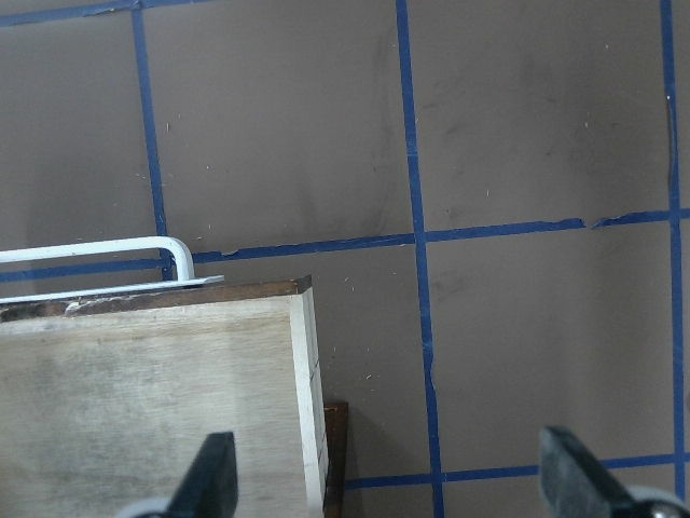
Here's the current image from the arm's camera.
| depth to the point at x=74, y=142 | 47.3 cm |
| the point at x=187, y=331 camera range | 36.2 cm |
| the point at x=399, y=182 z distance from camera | 47.0 cm |
